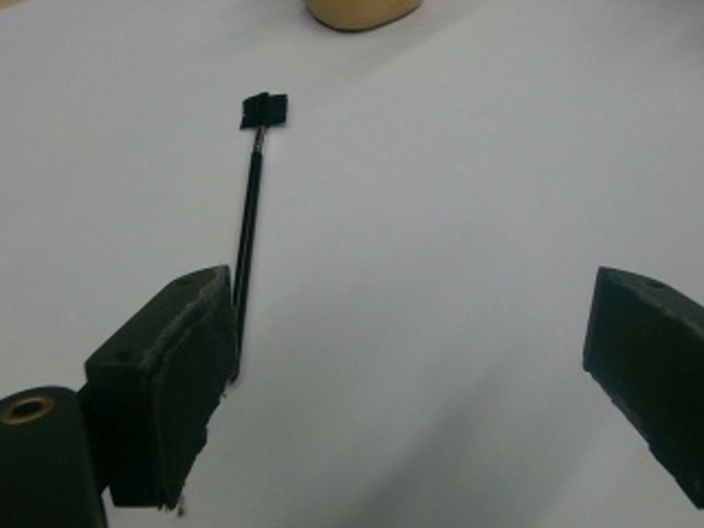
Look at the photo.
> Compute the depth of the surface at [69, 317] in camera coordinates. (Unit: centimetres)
Close to 19.0 cm.
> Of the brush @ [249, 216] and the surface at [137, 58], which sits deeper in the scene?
The surface at [137, 58] is further.
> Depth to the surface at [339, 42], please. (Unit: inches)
11.9 in.
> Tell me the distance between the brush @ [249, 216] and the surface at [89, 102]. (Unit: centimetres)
Close to 13.7 cm.
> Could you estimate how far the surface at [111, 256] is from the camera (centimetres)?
The surface at [111, 256] sits about 20.7 cm away.
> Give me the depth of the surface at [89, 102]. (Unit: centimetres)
About 27.2 cm from the camera.
